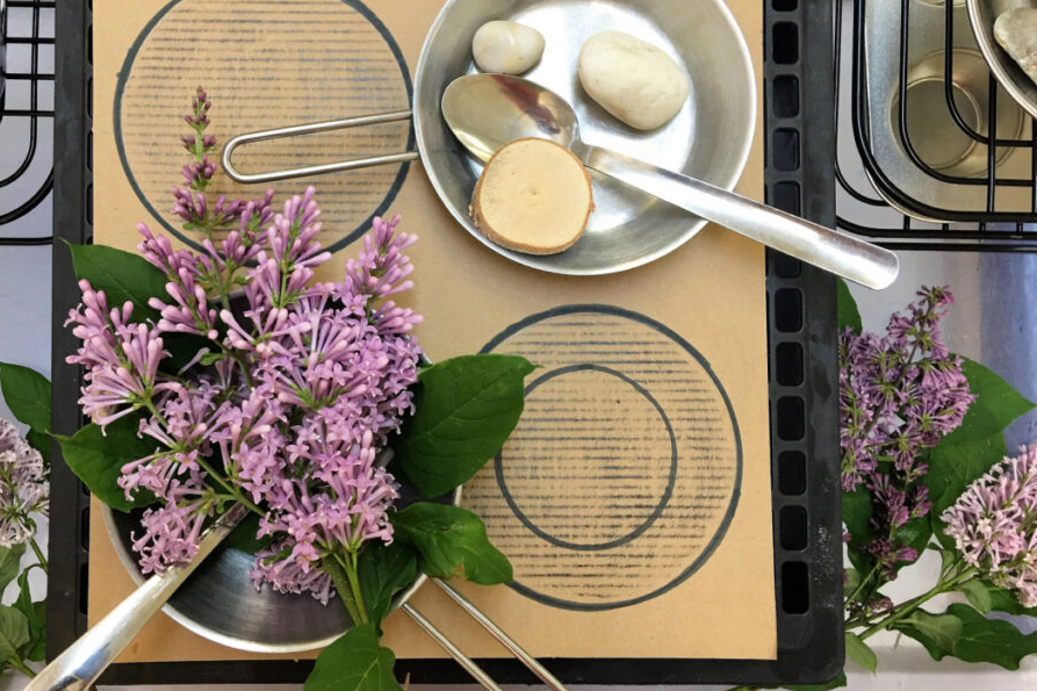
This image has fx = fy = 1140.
Range to the lilac flower cluster seen at [257, 380]?
A) 369 mm
B) 790 mm
A) 369 mm
How long is the white pebble seen at [632, 80], measured along its longest visible side?
A) 76 mm
B) 47 mm
B) 47 mm
Can the hand, opened 43 mm, get around the white pebble seen at [632, 80]?
A) Yes
B) No
A) Yes
is the lilac flower cluster seen at [257, 380] over 70 mm wide
A) Yes
B) No
A) Yes
What's the real length of the lilac flower cluster seen at [257, 380], longest dimension?
A) 73 mm
B) 48 mm
C) 164 mm
D) 109 mm
C) 164 mm
